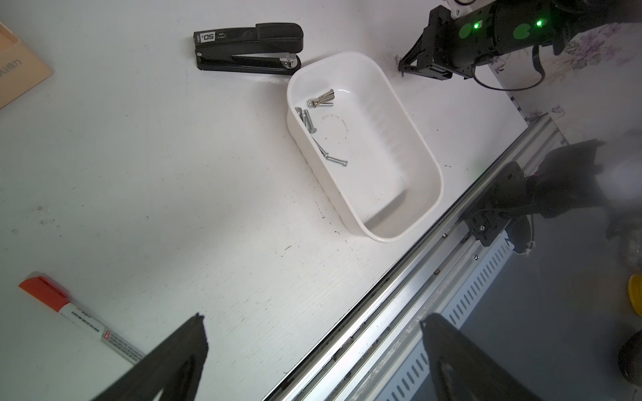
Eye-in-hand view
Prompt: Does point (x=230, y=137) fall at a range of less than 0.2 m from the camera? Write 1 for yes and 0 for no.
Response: 0

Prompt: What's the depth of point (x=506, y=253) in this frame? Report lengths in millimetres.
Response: Depth: 428 mm.

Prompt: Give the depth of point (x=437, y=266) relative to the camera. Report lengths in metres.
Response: Close to 0.377 m.

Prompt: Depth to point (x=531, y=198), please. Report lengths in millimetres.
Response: I'd estimate 365 mm.

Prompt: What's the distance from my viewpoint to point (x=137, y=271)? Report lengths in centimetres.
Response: Approximately 25.3 cm.

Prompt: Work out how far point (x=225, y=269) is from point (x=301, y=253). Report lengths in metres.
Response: roughly 0.099 m

